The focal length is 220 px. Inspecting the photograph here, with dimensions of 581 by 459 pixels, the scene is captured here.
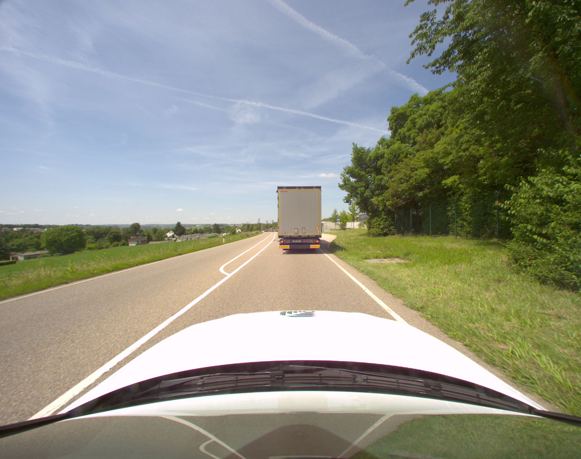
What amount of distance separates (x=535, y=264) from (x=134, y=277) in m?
11.5

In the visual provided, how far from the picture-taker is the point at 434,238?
1478cm

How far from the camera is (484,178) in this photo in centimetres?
1155

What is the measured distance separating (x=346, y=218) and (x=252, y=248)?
3618 cm

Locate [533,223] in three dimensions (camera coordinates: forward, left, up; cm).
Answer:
(541, -596, 11)

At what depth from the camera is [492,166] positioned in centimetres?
1025

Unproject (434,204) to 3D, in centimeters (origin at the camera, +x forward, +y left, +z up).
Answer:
(1623, -1041, 174)

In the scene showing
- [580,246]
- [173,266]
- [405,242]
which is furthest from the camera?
[405,242]

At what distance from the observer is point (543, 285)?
4.73 m

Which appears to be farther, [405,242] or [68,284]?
[405,242]

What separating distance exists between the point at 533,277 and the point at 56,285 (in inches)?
512

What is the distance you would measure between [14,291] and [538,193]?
13.6 m

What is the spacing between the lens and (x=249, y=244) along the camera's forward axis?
70.8 ft

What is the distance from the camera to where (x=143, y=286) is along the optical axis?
237 inches

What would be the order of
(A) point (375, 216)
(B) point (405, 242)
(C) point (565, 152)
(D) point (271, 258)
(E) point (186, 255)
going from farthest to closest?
(A) point (375, 216), (B) point (405, 242), (E) point (186, 255), (D) point (271, 258), (C) point (565, 152)

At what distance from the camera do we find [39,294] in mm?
5761

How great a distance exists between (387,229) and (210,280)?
62.8 feet

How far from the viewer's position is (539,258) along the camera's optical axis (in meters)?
5.24

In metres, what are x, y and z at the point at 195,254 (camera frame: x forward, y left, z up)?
(14.19, 6.46, -1.71)

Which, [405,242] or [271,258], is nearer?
[271,258]

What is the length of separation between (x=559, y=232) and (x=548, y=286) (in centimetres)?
116

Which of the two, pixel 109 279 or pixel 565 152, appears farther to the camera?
pixel 109 279

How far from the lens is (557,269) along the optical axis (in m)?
4.75
